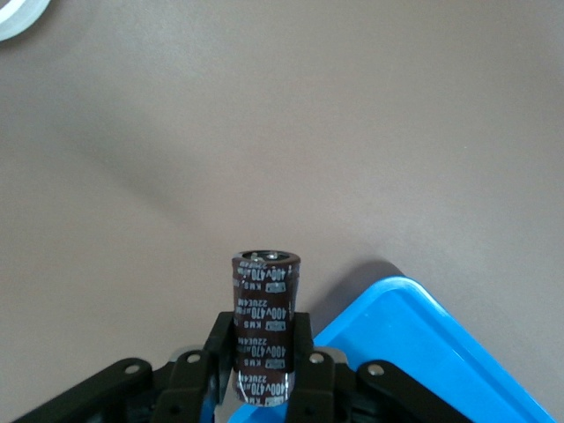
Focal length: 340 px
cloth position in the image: not found
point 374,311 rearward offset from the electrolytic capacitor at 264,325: 22 cm
